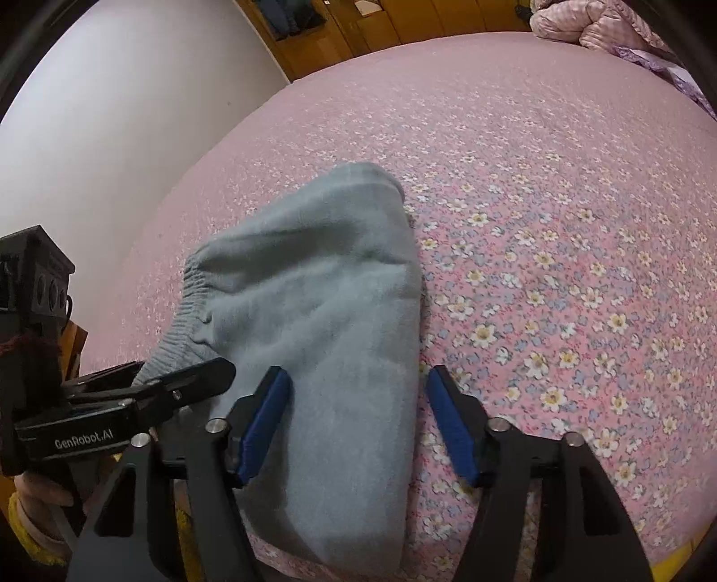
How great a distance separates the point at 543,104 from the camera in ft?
0.545

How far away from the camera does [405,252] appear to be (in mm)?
126

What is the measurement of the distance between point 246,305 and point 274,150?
0.279 meters

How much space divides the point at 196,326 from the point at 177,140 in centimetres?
212.5

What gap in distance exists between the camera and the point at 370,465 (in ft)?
0.274

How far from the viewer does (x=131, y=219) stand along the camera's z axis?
1.223m

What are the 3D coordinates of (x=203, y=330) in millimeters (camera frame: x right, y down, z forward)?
(-88, 14, 140)

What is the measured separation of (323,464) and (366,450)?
1.8 cm

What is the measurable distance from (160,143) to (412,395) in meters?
2.166

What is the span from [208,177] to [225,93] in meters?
2.271

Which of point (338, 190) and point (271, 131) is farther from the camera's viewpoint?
point (271, 131)

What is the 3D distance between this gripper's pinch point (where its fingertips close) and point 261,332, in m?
0.057

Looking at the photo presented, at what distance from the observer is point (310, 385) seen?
0.372ft

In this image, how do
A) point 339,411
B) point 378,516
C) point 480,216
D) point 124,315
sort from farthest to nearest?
point 124,315 > point 480,216 > point 339,411 > point 378,516

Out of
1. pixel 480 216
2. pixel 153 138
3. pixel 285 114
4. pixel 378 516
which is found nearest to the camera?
pixel 378 516

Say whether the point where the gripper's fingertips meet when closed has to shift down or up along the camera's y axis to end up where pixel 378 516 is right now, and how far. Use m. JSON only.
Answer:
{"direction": "down", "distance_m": 0.036}

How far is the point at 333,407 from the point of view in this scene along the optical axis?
0.103 metres

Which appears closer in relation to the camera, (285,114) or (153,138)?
(285,114)

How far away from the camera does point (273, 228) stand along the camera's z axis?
5.92 inches

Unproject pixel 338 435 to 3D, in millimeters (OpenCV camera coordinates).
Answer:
(-7, 48, 95)

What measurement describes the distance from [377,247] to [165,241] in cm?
34.6

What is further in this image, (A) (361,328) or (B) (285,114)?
(B) (285,114)

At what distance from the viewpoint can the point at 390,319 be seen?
0.111 meters

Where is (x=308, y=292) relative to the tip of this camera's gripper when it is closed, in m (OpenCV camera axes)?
(-0.026, -0.043, 0.011)

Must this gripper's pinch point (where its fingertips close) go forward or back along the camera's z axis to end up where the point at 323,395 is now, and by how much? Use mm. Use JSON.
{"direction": "back", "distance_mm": 22}

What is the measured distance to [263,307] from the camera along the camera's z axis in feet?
0.476

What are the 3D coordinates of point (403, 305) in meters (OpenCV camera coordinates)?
(0.019, 0.000, 0.114)
